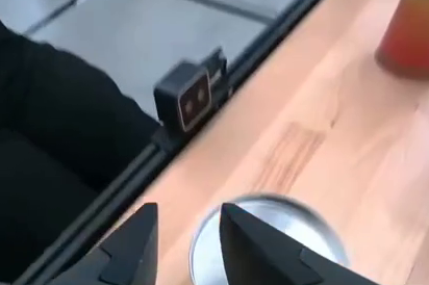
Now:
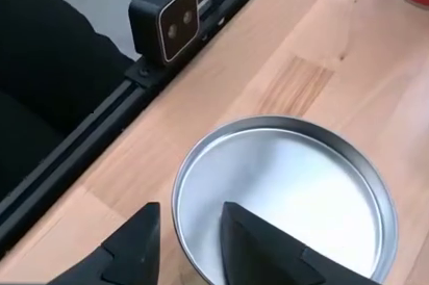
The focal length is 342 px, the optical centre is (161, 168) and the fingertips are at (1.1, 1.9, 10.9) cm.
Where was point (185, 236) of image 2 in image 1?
out of view
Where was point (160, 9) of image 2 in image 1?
[180, 94]
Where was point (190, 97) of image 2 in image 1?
[203, 157]
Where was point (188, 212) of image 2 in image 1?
[205, 272]
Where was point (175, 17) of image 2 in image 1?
[191, 95]
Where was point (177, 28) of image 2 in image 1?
[193, 103]
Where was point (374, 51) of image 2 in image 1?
[360, 118]
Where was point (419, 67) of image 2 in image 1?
[399, 131]
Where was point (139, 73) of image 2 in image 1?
[161, 139]
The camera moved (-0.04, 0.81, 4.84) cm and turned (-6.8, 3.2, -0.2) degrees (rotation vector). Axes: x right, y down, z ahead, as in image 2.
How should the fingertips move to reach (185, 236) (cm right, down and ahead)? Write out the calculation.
In image 1: out of view, so can't triangulate
Depth by eye ≈ 10.5 cm
Right of the camera = (x − centre x) × depth ÷ focal length = (185 − 161) × 10.5 ÷ 342 = 0.7 cm
Down from the camera = (y − centre y) × depth ÷ focal length = (236 − 168) × 10.5 ÷ 342 = 2.1 cm
Offset = (right, down, depth) − fingertips = (0.7, 2.1, 10.5) − (1.1, 1.9, 10.9) = (-0.4, 0.2, -0.4) cm
Between the fingers? yes
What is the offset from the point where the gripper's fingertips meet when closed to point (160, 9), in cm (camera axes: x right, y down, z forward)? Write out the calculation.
In image 1: (180, 94)
Lens distortion: small
Corrected for the turn = (180, 94) rotated by (6.8, -3.2, 0.2) degrees = (162, 50)
Parallax in y = 50 − 9 = 41 px
Pixels from centre = 50 − 168 = -118 px
Depth = (focal length × move down − pixels from centre × move ahead) ÷ parallax = (342 × 0.81 − (-118) × 4.84) ÷ 41 = (277.02 − (-571.12)) ÷ 41 = 848.14 ÷ 41 = 20.7 cm
Right of the camera = (x − centre x) × depth ÷ focal length = (160 − 161) × 20.7 ÷ 342 = -0.1 cm
Down from the camera = (y − centre y) × depth ÷ focal length = (9 − 168) × 20.7 ÷ 342 = -9.6 cm
Offset = (right, down, depth) − fingertips = (-0.1, -9.6, 20.7) − (1.1, 1.9, 10.9) = (-1.2, -11.5, 9.8) cm
Between the fingers? no
